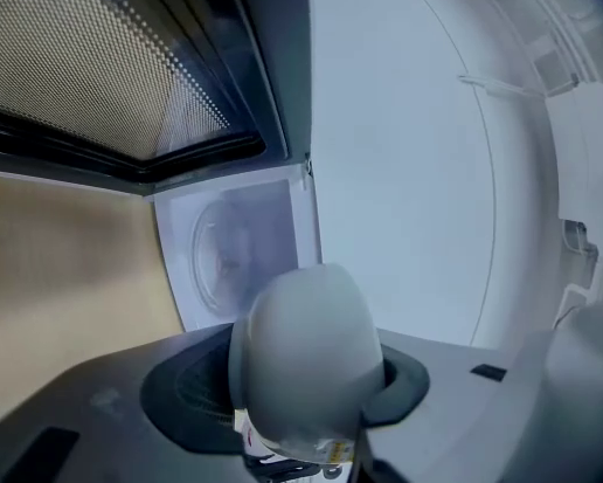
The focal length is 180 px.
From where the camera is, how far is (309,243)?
0.214 m

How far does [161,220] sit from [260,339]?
241mm

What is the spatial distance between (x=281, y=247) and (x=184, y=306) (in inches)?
11.21

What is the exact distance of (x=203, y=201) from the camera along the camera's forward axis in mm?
296

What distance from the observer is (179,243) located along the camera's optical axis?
0.765ft

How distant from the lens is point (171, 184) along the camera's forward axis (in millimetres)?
181

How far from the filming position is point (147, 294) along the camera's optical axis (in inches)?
7.85

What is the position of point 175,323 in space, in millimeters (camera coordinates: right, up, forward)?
(-211, -143, 242)

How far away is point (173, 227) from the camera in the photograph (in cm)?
22.1

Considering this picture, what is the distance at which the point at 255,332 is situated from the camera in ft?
0.282

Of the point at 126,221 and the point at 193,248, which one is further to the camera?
the point at 193,248

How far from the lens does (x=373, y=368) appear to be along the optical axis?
7.3 cm

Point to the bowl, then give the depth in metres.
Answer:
[305, 366], 0.073 metres

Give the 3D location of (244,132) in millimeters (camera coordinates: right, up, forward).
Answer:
(-47, 94, 132)

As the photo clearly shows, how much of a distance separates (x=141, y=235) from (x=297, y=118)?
10.14 inches

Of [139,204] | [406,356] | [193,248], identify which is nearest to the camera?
[406,356]

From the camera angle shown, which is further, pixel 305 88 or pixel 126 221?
pixel 126 221
